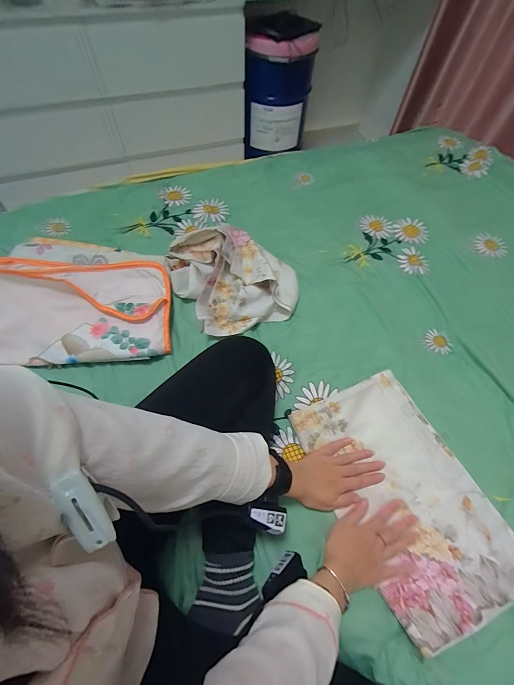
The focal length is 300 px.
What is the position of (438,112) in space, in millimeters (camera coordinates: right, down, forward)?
(946, -1194, 1557)

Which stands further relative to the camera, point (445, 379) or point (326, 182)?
point (326, 182)

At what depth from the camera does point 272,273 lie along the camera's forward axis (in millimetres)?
656

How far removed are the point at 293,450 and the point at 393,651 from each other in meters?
0.289

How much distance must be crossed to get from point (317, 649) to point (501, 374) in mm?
590

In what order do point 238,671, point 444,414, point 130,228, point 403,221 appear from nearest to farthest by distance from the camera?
point 238,671, point 444,414, point 130,228, point 403,221

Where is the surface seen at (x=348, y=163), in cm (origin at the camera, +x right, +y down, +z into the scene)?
(29.3, -57.8, 96.5)

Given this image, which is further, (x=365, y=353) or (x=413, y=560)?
(x=365, y=353)

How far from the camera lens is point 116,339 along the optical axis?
0.587 meters

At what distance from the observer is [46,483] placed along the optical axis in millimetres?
205

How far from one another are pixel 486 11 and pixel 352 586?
2116 millimetres

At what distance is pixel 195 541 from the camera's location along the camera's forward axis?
1.554 feet

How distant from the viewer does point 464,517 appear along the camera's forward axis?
48.4cm

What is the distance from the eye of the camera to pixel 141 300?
62.9 cm

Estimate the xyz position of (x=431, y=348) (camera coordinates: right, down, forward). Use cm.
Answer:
(37.7, 1.4, 64.8)

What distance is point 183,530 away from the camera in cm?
46.5

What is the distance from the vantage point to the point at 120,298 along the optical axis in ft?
2.051

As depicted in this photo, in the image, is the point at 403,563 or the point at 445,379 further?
the point at 445,379

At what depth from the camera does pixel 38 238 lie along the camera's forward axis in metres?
0.683

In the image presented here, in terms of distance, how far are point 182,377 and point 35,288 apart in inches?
14.85

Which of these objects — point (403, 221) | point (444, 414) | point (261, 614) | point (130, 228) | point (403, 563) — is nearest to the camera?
point (261, 614)

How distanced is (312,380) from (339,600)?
33.5cm

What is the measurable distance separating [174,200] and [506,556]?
1.007m
